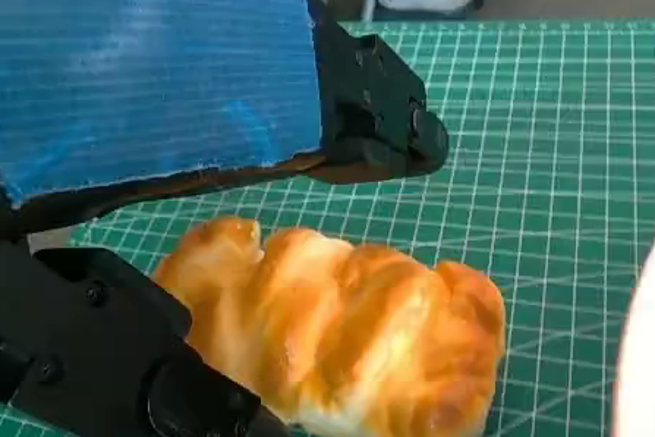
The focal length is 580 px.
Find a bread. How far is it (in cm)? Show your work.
Location: (362, 343)
Edges: (303, 425), (345, 241)
Span in pixels = √((345 - 303)² + (425 - 241)²) = 189 px
Physical span ≈ 5.3 cm
Depth = focal length × physical span / span in pixels = 580 × 5.3 / 189 = 16.3 cm
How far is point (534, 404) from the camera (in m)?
0.18
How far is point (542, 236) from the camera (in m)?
0.21
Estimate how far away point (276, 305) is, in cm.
15.4
